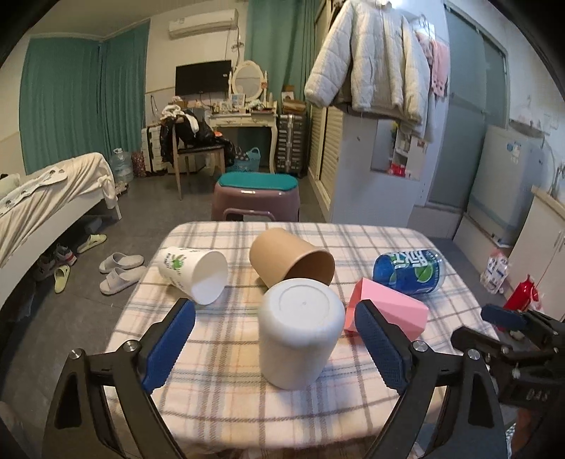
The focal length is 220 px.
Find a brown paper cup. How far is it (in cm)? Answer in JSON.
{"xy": [291, 258], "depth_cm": 23.3}
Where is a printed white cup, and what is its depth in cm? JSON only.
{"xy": [194, 274], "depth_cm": 23.7}
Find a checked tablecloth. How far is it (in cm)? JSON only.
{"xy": [218, 406], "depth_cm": 16.1}
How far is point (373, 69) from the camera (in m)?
0.689
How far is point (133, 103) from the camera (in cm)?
216.2
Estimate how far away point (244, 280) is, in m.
0.315
